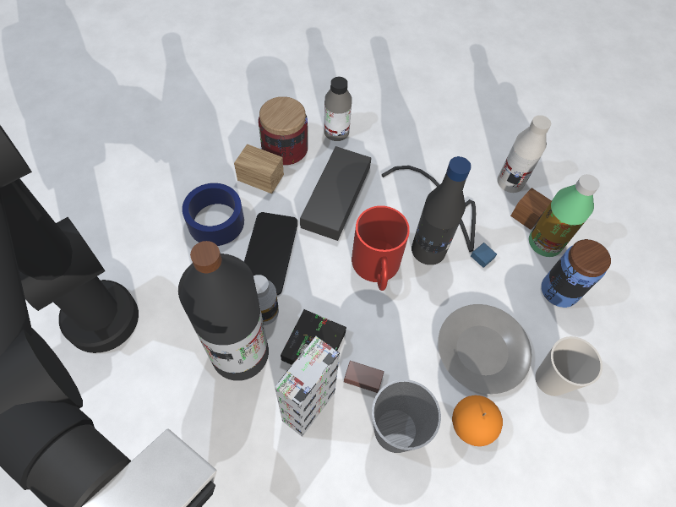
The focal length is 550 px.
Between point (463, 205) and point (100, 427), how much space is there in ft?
2.003

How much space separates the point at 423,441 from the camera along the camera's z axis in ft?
2.325

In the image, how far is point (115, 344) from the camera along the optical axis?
0.823 m

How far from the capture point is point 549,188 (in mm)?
1017

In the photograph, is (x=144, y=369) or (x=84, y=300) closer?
(x=84, y=300)

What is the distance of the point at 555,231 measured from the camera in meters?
0.881

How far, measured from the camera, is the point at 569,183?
1024 millimetres

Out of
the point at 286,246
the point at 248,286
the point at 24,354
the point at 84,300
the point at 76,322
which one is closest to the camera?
the point at 24,354

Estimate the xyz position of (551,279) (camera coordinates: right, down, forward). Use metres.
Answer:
(0.338, 0.041, 0.869)

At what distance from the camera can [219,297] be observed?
0.599 meters

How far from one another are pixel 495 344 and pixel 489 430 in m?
0.159

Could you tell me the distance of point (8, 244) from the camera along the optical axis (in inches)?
17.37

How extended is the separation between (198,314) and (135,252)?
0.363 m

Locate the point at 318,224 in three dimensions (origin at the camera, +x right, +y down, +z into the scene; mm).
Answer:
(-32, -49, 920)

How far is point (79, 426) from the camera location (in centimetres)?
42.1

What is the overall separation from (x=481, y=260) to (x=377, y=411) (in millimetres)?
324

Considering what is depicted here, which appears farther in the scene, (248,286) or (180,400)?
(180,400)
